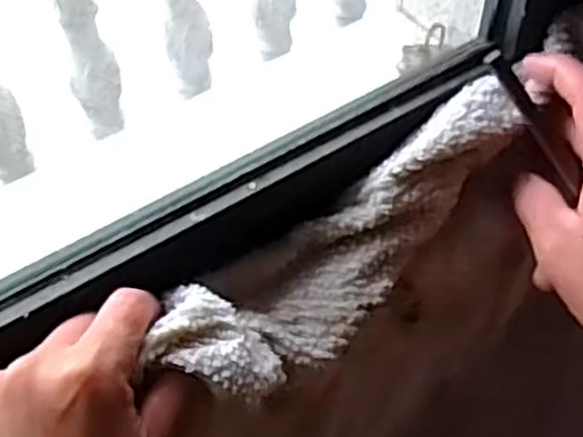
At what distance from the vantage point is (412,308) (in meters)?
0.380

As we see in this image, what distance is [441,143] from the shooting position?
0.355m

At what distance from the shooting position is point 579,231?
0.331 metres

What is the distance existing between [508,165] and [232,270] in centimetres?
13.9

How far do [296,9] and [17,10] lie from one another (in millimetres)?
566

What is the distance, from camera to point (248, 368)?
304mm

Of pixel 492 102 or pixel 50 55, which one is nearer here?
pixel 492 102

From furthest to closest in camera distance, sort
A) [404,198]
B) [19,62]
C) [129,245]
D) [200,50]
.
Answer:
[200,50] > [19,62] > [404,198] > [129,245]

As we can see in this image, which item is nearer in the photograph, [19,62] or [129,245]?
[129,245]

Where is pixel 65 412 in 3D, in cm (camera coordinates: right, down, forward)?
(-7.6, 6.5, 26.8)

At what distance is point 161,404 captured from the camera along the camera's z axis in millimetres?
297

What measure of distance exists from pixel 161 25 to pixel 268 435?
119.4 cm

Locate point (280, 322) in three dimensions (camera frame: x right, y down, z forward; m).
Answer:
(-0.005, 0.044, 0.344)

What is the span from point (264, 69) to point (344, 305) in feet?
4.419

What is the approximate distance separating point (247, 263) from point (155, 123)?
126.9 centimetres

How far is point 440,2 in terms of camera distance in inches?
19.57

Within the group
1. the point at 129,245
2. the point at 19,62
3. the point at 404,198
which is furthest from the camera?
the point at 19,62

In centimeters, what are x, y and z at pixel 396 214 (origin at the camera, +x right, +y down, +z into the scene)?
(4.6, -0.2, 35.5)

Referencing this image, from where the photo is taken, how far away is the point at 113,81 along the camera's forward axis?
1.472m

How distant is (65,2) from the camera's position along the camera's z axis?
1.308m

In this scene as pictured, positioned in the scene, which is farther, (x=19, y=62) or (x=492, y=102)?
(x=19, y=62)

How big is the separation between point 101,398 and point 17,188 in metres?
1.280

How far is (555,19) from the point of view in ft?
1.240
